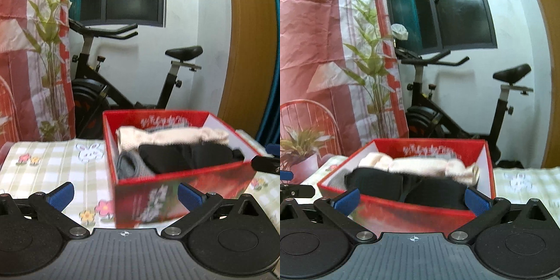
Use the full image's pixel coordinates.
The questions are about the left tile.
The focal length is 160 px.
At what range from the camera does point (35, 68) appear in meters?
0.506

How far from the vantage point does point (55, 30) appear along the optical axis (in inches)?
22.62

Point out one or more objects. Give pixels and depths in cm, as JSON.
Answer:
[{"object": "grey knit", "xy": [128, 167], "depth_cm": 22.2}, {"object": "black exercise bike", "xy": [111, 91], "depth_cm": 103.8}, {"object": "red cardboard box", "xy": [179, 175], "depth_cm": 20.7}, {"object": "black cloth", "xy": [188, 157], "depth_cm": 29.7}, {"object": "checked tablecloth", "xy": [52, 168], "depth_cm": 36.8}, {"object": "cream knit", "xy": [171, 134], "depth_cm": 33.8}]

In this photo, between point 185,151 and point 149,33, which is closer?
point 185,151

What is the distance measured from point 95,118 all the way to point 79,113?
127 millimetres

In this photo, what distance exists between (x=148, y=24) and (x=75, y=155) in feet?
3.982

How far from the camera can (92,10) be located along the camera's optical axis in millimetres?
1042

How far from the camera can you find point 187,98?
134.8 centimetres

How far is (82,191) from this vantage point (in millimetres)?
320

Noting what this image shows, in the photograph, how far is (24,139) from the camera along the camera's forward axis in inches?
19.99

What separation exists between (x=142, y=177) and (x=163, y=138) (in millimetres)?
145

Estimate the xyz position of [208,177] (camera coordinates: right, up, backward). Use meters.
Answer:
(0.105, -0.056, -0.226)

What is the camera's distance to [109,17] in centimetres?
108.5

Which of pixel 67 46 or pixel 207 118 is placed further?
pixel 67 46

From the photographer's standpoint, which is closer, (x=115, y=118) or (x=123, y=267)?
(x=123, y=267)

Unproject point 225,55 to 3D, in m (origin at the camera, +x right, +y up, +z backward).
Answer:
(0.506, 0.491, -0.742)

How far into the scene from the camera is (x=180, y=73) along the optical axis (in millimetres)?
1241

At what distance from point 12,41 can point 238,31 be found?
3.105 ft
